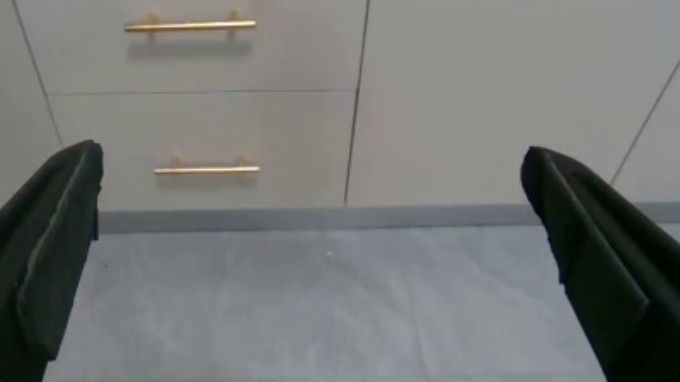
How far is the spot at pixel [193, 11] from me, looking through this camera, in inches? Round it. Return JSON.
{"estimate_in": 25}
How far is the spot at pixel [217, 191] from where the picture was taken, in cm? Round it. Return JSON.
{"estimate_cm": 87}
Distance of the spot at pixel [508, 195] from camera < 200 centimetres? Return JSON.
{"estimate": true}
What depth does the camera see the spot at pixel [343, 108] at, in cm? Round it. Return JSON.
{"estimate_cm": 77}
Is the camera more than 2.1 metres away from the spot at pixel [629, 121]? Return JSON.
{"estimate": false}
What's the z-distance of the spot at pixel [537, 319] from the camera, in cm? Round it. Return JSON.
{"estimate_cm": 86}
